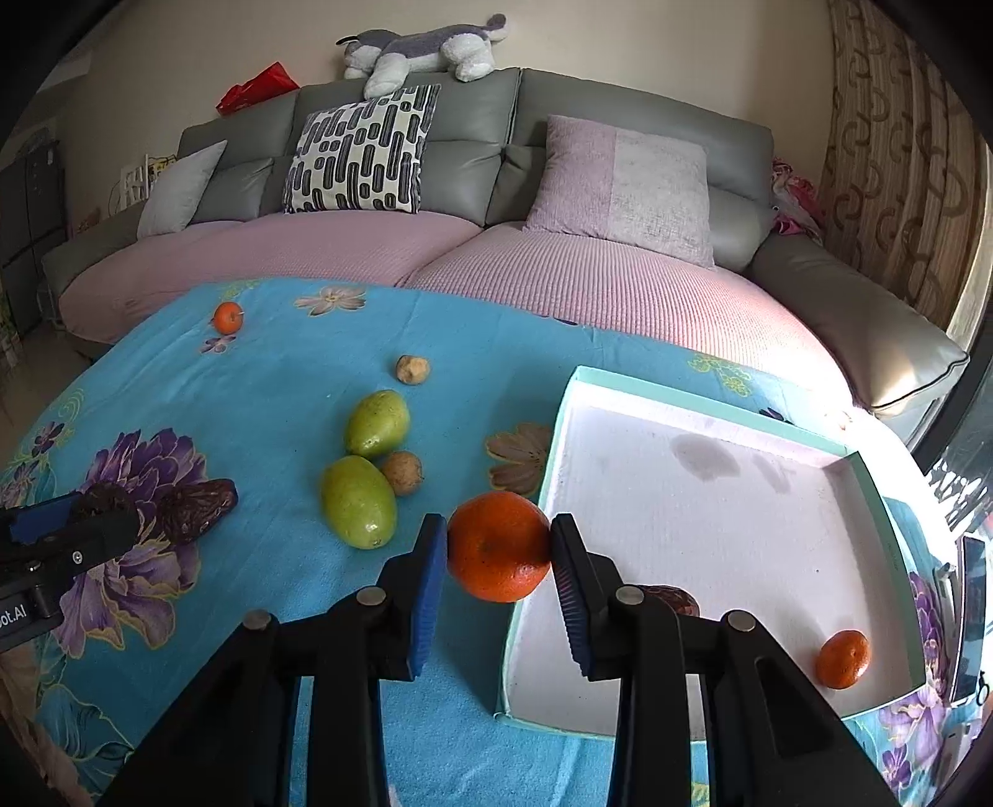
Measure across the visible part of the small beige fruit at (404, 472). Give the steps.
Real size ≈ 2.4 cm
Edges: (392, 453), (415, 489)
Apparent size = √((415 − 392)² + (489 − 453)²) = 43 px
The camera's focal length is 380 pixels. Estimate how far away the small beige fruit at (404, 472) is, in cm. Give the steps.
Depth = focal length × real size / apparent size = 380 × 2.4 / 43 = 21.2 cm
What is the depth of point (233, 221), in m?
0.924
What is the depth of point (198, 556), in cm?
15.8
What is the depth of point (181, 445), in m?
0.212
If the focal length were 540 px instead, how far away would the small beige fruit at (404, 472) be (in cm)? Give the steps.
Depth = focal length × real size / apparent size = 540 × 2.4 / 43 = 30.1 cm
